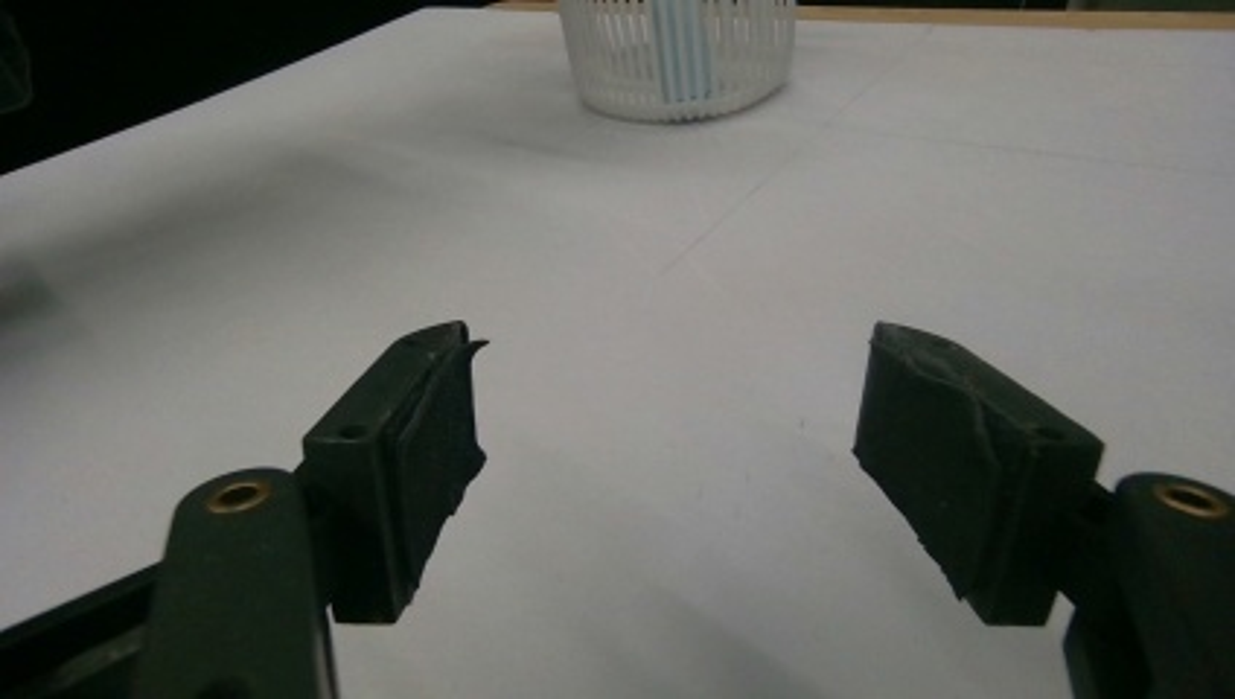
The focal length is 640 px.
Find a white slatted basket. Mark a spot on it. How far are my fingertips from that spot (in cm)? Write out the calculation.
Where the fingertips would meet: at (666, 386), depth ≈ 11.2 cm
White slatted basket: at (674, 59), depth ≈ 30.2 cm
Ahead = object depth − fingertip depth = 30.2 − 11.2 = 19.0 cm
Right of the fingertips ≈ 1.9 cm
Down from the fingertips ≈ -14.5 cm
Distance = √(ahead² + right² + down²) = √(19.0² + 1.9² + (-14.5)²) = 24.0 cm
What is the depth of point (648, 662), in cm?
13.1
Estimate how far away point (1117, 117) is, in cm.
26.3
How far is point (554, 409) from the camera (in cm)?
19.0
